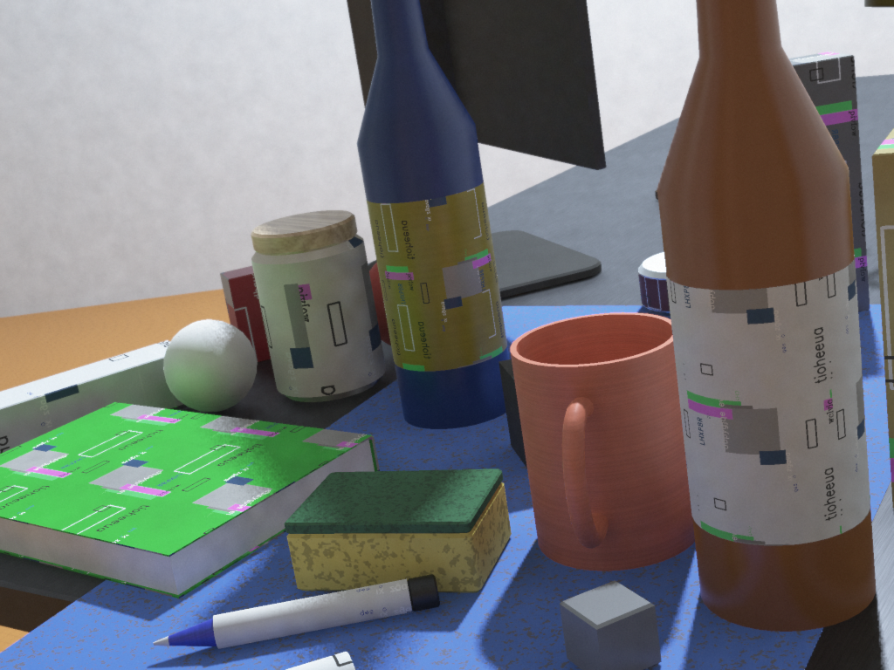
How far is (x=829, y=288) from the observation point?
0.506m

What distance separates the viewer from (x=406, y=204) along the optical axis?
0.796 meters

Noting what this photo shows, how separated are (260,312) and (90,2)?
337.0 centimetres

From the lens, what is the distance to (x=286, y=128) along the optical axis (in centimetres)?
416.5

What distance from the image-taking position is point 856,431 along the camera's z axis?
530mm

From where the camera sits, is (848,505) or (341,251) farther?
(341,251)

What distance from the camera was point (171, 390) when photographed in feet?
3.044

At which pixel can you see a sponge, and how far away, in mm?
[400,529], 617 mm

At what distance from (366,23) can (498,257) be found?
1.061 ft

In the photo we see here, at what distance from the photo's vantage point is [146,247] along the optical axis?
431.9cm

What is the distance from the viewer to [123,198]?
427.6cm

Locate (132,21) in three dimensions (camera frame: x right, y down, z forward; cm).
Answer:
(-99.6, -99.3, 410.3)

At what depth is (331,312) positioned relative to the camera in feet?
2.975

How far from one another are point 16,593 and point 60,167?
376.7 centimetres

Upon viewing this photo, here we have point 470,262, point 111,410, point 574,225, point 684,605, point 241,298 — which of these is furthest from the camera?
point 574,225

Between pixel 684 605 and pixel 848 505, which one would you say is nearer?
pixel 848 505

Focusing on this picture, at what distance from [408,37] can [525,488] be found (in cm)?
28.2

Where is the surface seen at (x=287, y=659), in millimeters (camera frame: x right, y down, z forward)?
(-72, 147, 584)

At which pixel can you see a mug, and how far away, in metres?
(615,435), 0.598 metres
